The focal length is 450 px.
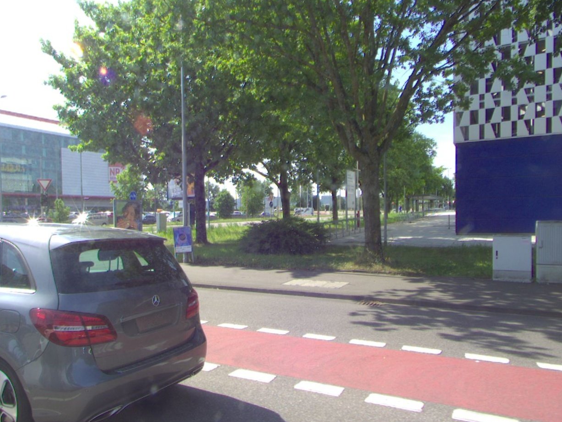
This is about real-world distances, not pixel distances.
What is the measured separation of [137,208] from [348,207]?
15.4 metres

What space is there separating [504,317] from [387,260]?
5135 millimetres

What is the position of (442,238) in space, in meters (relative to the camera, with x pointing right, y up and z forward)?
(7.98, -1.37, 23.89)

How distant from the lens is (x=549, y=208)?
24301mm

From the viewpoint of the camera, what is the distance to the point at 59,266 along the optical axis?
9.39 ft

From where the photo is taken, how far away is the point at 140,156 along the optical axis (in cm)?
2371

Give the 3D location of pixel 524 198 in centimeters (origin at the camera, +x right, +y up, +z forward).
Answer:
(1218, 57, 2472)

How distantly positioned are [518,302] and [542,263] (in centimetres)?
247

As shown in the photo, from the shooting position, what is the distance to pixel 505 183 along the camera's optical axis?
25.1 metres

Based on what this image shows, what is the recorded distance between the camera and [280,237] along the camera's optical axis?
17874mm

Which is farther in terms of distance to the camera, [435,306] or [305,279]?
[305,279]

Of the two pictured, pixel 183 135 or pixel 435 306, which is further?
pixel 183 135

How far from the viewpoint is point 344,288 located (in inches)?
423

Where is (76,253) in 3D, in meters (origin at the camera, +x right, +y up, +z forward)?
(-1.37, -0.27, 2.86)

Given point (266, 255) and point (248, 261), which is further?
point (266, 255)

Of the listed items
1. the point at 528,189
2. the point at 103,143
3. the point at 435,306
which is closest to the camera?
the point at 435,306

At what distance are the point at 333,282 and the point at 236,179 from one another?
17.3 metres

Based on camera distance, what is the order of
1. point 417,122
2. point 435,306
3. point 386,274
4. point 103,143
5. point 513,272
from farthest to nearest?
point 103,143 > point 417,122 > point 386,274 > point 513,272 > point 435,306

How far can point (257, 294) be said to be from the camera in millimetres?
10528

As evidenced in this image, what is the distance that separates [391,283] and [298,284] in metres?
2.28

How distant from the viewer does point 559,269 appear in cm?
1125

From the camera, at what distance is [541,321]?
8103mm

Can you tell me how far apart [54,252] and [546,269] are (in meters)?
11.4
